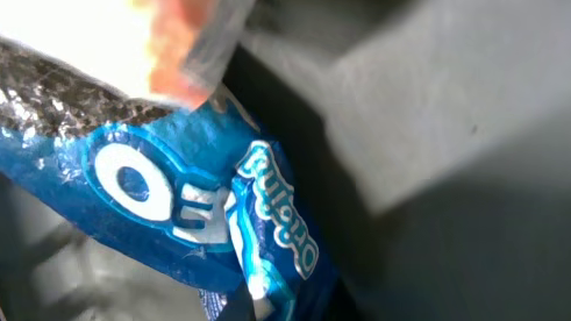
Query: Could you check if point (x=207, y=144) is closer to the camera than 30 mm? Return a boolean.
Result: false
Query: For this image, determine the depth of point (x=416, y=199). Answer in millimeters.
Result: approx. 86 mm
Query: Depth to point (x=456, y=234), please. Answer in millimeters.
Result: approx. 86 mm
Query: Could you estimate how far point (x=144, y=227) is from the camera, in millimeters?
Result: approx. 70 mm
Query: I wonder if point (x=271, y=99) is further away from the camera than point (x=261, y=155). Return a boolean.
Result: true
